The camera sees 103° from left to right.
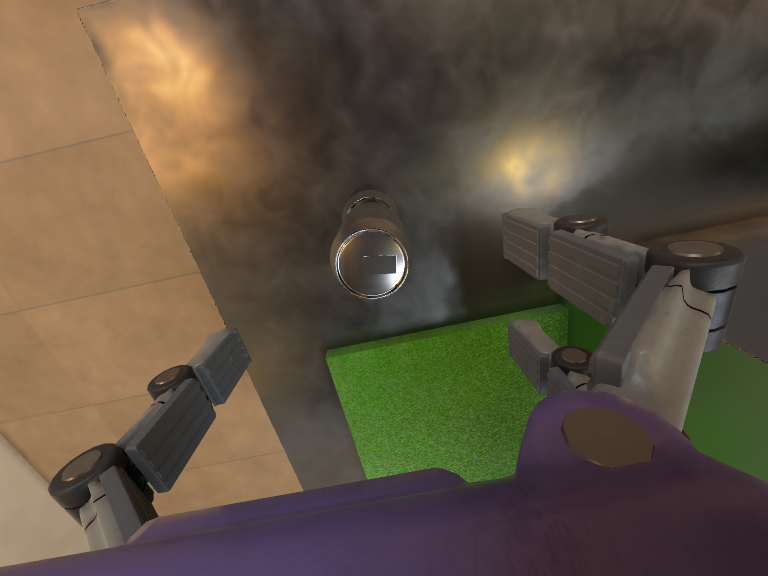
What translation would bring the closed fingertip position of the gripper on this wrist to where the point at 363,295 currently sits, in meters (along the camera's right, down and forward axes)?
(-0.010, -0.009, 0.082)

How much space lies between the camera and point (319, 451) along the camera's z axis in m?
0.615

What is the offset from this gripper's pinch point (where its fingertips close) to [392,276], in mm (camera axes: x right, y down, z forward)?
(12, -23, 77)

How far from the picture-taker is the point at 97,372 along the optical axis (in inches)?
63.09

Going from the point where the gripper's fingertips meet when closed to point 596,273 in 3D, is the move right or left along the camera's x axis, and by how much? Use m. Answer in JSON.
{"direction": "right", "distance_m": 0.060}

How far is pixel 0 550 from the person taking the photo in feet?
5.380

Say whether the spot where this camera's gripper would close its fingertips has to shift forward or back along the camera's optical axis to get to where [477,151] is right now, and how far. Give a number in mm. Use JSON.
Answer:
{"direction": "forward", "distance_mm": 266}

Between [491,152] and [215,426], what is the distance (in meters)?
2.032

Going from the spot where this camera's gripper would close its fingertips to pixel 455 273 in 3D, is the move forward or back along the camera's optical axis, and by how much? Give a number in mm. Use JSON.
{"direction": "forward", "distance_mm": 332}

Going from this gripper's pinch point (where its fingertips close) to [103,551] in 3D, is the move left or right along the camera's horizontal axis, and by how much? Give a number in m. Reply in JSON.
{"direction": "left", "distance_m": 0.024}

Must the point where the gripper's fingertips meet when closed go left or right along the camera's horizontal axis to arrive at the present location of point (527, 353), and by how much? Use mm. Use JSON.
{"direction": "right", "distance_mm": 68}

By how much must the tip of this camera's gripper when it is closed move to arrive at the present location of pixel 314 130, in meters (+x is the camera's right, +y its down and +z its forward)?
(-0.085, -0.220, 0.249)

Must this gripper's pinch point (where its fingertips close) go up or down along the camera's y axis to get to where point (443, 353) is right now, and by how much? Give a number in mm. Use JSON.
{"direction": "down", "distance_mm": 95}

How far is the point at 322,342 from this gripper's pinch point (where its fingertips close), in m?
0.393

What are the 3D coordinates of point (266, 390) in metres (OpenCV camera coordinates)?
(-0.214, 0.187, 0.552)

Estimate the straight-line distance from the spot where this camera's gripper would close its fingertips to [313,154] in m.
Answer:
0.335

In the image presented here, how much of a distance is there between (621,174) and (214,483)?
253.1 cm

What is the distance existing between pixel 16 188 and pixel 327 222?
1.673m

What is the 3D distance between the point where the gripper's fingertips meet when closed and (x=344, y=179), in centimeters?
32.3

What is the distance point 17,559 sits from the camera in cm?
169.7
